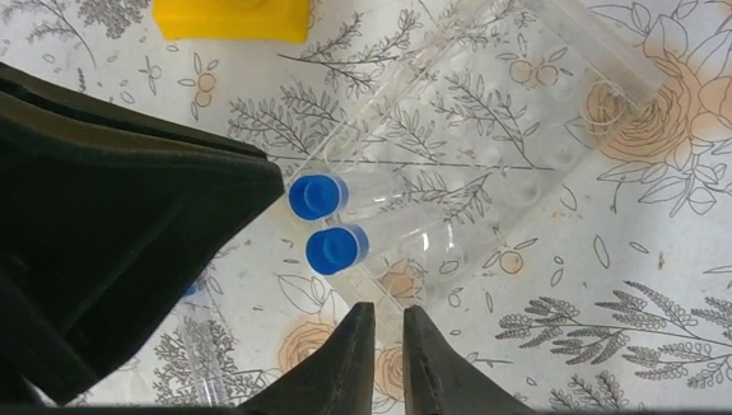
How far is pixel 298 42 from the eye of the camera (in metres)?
0.261

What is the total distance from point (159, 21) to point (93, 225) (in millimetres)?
177

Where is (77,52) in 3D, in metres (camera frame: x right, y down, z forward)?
(-0.155, -0.082, 0.308)

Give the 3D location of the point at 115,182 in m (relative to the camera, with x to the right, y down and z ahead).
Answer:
(-0.056, -0.005, 0.126)

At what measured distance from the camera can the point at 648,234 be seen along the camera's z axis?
204 millimetres

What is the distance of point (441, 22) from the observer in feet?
0.784

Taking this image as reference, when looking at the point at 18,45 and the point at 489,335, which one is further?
the point at 18,45

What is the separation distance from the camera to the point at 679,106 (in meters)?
0.204

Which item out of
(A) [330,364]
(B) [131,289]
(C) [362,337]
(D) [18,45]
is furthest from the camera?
(D) [18,45]

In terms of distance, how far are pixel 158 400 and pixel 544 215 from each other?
20.8 cm

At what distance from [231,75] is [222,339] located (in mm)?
127

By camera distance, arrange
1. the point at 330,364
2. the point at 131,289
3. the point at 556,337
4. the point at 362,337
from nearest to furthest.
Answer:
the point at 330,364, the point at 362,337, the point at 131,289, the point at 556,337

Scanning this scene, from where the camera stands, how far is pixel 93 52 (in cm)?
30.4

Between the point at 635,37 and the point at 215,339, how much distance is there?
8.88 inches

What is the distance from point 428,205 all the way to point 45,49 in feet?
0.770

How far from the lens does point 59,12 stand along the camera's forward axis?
31.4 centimetres

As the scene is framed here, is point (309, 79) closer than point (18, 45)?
Yes

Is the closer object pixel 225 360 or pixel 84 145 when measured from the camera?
pixel 84 145

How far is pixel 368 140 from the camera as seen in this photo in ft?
0.807

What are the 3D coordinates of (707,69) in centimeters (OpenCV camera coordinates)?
(12.7, -5.1, 20.2)

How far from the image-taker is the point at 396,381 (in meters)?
0.234

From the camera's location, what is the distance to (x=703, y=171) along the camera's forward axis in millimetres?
199
